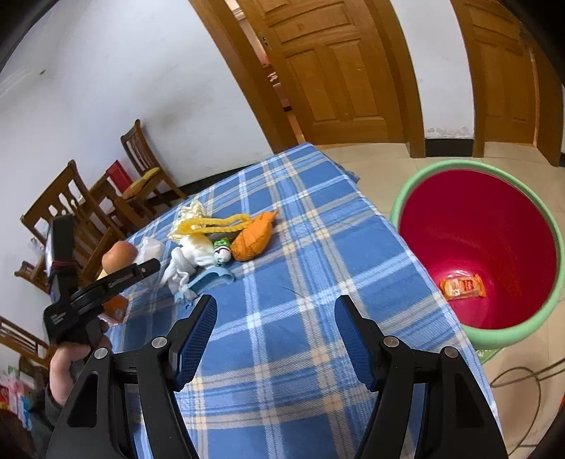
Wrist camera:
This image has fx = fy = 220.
how far away is the bag at x=150, y=249 from the orange wrapper at x=461, y=287
Answer:
538 mm.
Which is closer to the camera if you compare the orange wrapper at x=461, y=287 and the surface at x=320, y=60?
Answer:
The orange wrapper at x=461, y=287.
Pick the nearer of the surface at x=222, y=421 and the bag at x=150, y=249.
Answer:
The surface at x=222, y=421.
what is distance of the surface at x=332, y=198 to the camera
Answer:
255 mm.
